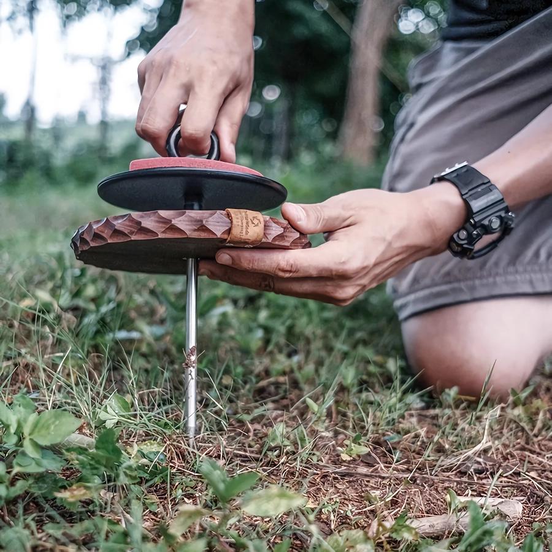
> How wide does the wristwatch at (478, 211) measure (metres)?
0.048 m
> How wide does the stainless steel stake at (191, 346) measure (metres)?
0.006 m
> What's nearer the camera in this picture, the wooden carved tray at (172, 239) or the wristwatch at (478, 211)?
the wooden carved tray
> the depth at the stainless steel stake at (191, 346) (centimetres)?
53.9 cm
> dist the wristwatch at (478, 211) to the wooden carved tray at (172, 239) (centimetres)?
25.2 cm
